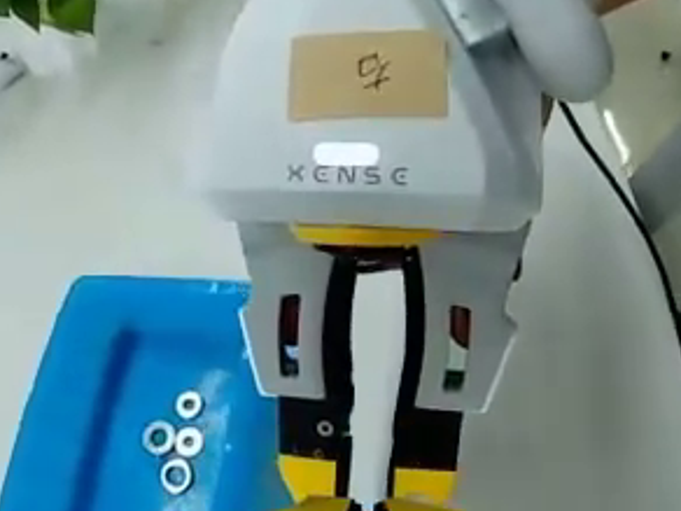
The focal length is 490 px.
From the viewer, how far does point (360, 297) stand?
0.29 m

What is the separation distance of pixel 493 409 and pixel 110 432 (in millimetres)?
214

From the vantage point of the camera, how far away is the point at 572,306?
0.904 ft

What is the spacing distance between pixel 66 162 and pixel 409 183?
0.44 metres

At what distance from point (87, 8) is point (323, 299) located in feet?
1.58

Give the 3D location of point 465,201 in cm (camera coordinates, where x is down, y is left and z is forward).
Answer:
(-0.9, -2.0, 7.8)

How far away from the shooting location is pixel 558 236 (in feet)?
1.01

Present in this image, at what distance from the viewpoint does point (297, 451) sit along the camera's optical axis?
158 millimetres

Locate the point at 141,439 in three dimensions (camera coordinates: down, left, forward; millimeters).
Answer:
(101, 112, 244)

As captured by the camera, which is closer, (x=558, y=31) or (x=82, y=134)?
(x=558, y=31)

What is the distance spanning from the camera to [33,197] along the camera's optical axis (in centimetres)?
39.0

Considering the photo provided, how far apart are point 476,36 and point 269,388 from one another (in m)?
0.12

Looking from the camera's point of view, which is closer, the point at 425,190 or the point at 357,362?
the point at 425,190

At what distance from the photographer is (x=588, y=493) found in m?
0.21

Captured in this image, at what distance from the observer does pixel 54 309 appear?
31.0 cm

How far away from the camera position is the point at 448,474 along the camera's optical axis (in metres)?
0.15

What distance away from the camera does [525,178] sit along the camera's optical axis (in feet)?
0.30

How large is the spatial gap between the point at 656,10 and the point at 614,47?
79.6 centimetres

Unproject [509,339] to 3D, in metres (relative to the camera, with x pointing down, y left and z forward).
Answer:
(0.026, -0.052, 0.144)

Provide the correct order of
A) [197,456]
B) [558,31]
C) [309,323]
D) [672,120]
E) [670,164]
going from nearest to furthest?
[558,31] < [309,323] < [197,456] < [670,164] < [672,120]

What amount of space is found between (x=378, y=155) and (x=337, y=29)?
24 millimetres

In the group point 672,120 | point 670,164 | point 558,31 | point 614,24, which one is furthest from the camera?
point 614,24

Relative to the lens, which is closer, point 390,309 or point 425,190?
point 425,190
